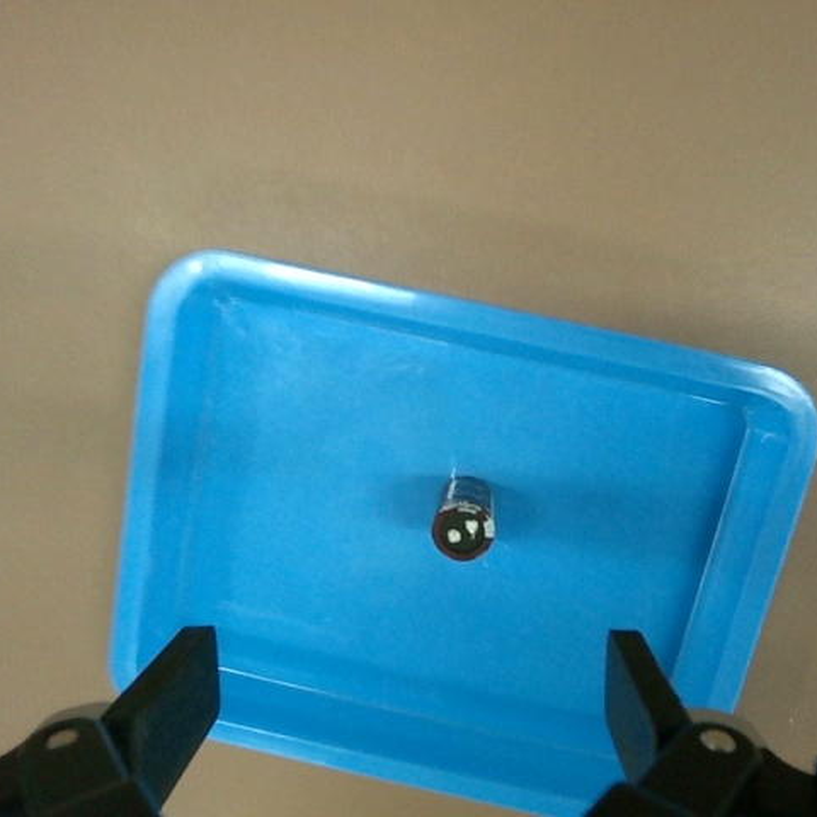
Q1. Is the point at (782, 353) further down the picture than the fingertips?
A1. No

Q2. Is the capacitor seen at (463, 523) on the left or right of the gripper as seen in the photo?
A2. Right

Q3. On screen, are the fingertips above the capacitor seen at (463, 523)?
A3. No

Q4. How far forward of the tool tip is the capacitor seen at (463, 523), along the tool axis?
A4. Approx. 14.8 cm

